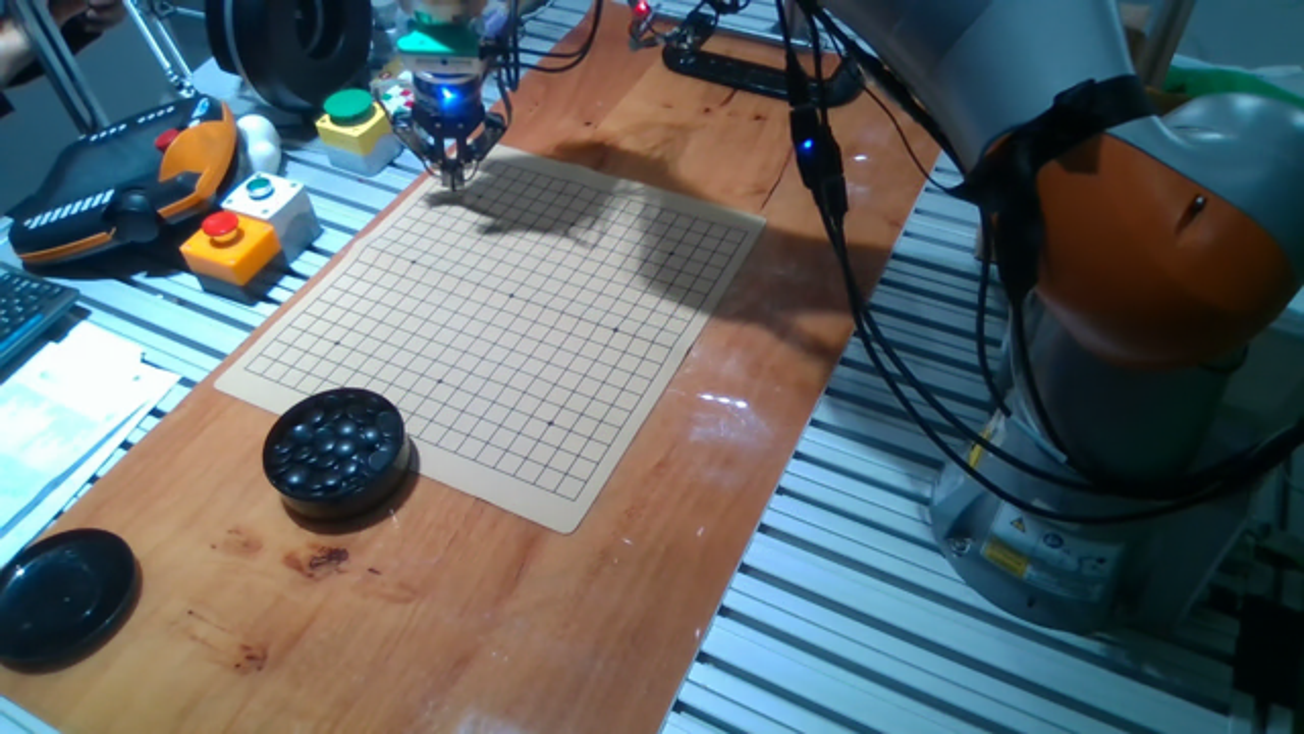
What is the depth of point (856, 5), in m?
0.59
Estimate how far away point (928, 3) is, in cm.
55.6
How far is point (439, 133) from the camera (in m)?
1.10
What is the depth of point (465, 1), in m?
0.94
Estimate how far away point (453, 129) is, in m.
1.10
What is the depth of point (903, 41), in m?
0.58
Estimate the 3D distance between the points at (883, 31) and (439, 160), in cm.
68.0
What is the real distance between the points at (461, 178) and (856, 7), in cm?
68.1
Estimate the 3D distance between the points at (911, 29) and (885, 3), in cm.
2.3
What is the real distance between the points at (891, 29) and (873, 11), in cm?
1.6
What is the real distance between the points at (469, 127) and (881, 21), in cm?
63.5
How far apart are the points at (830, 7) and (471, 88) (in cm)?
54.5
